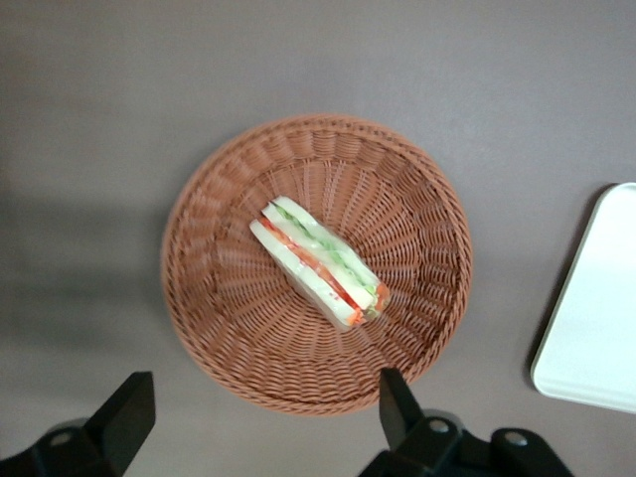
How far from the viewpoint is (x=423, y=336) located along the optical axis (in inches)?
15.81

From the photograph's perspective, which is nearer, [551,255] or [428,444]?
[428,444]

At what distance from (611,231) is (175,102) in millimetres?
490

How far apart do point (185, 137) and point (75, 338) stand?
24.5cm

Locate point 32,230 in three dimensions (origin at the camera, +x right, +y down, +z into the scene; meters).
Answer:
(-0.288, -0.014, 0.382)

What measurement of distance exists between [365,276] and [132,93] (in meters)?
0.278

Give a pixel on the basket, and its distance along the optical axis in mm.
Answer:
(219, 328), 395 mm

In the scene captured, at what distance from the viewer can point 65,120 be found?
1.193 feet

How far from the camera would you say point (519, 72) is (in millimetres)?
392

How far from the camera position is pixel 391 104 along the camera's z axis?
0.387 metres

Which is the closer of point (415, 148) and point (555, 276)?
point (415, 148)

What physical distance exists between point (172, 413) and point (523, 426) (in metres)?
0.432

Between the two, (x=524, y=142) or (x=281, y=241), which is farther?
(x=524, y=142)

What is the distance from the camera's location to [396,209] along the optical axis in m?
0.398

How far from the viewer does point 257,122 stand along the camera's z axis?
379 mm

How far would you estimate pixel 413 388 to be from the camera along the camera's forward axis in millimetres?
460

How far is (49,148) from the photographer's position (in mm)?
367

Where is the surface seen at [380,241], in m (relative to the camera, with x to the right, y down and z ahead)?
(0.061, -0.002, 0.399)
